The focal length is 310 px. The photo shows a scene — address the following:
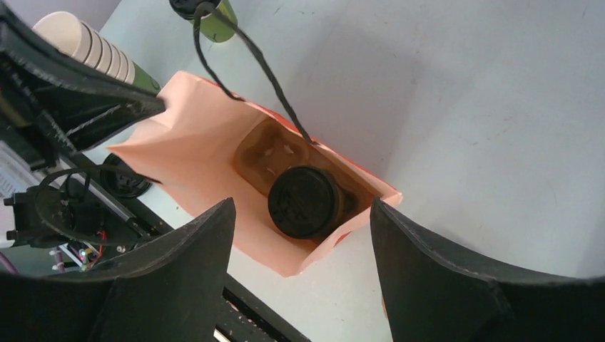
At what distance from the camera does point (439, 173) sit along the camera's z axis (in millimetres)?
475

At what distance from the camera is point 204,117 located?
322mm

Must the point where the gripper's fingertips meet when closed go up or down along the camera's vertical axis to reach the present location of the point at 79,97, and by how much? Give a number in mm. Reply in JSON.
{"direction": "up", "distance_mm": 71}

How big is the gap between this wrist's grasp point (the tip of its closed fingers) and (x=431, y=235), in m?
0.065

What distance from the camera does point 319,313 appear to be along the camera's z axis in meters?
0.477

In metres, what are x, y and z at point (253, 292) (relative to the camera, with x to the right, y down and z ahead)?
(-0.084, 0.199, 0.502)

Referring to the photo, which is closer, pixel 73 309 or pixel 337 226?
pixel 73 309

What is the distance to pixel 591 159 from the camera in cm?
43.9

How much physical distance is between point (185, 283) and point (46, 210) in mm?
494

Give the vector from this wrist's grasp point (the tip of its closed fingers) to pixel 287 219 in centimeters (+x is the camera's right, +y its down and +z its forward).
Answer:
(-2.0, 4.1, 22.3)

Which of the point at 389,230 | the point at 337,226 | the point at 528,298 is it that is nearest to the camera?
the point at 528,298

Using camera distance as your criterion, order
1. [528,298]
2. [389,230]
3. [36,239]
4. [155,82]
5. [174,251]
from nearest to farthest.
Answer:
[528,298] < [174,251] < [389,230] < [36,239] < [155,82]

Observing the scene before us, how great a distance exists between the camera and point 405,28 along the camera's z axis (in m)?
0.519

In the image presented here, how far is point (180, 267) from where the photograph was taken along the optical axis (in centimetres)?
8.3

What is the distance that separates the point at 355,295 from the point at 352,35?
43.3 cm

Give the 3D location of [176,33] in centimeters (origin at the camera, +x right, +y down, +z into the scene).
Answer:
(-25.3, -27.0, 60.0)

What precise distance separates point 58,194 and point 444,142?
60.0 cm

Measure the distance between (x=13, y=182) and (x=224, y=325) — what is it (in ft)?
1.723

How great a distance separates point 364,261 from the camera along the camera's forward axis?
476mm

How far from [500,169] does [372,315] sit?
0.293 meters

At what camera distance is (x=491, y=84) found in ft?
1.574

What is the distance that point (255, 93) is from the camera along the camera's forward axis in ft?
1.808

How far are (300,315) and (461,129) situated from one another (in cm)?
38.6

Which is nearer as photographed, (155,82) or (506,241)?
(506,241)

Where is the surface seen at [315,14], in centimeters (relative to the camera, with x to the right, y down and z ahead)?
(1.9, -28.3, 55.3)

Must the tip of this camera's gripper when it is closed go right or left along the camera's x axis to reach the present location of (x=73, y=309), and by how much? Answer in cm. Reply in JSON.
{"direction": "left", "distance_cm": 3.5}
